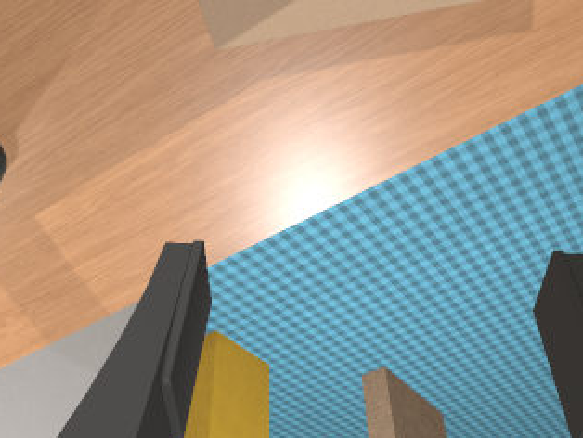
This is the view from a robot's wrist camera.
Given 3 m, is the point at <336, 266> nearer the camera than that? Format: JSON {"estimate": true}
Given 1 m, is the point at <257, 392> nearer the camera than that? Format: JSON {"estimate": false}
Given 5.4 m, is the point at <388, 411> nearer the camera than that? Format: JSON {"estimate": true}
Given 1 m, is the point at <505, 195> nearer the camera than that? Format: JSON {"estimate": false}
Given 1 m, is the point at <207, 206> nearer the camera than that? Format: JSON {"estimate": true}
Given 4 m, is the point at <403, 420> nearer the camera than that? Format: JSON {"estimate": true}
